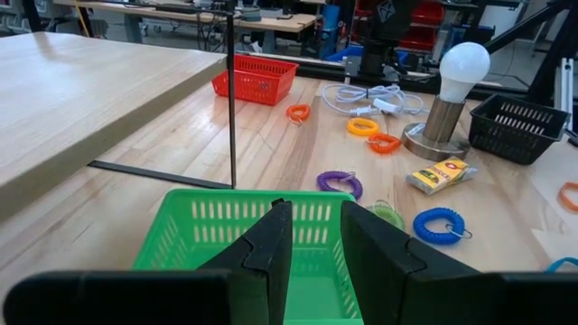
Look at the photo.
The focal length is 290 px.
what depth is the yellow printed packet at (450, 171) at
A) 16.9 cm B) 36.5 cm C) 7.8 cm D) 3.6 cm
B
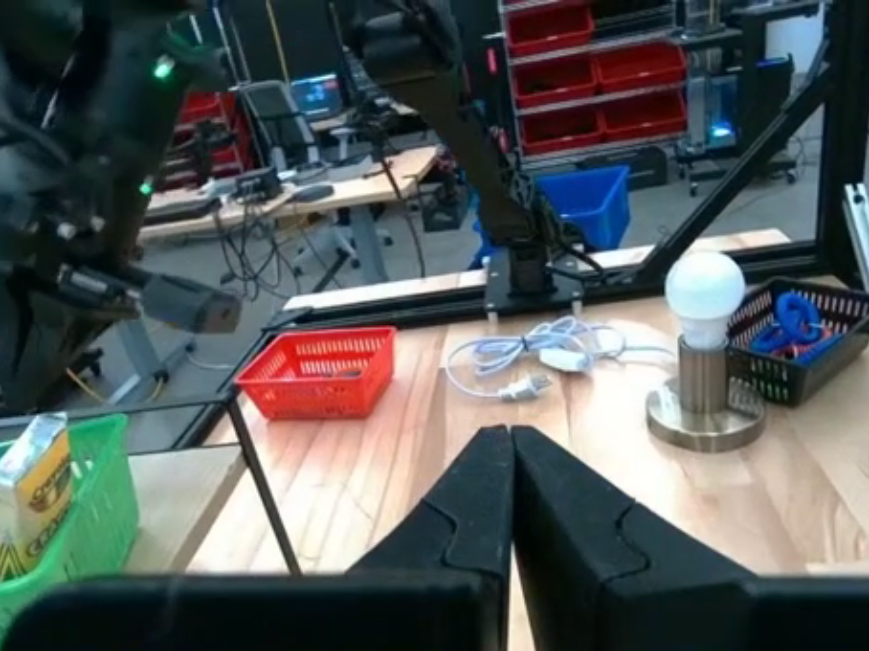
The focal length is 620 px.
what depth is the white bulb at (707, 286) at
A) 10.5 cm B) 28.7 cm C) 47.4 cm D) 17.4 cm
C
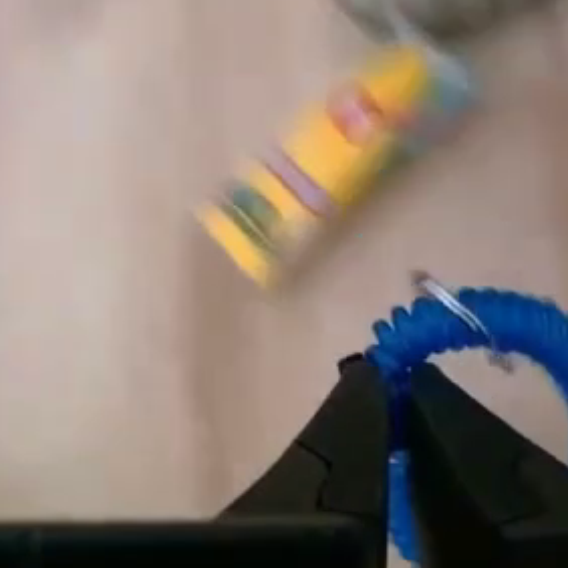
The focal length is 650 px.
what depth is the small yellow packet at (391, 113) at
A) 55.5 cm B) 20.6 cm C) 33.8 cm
B
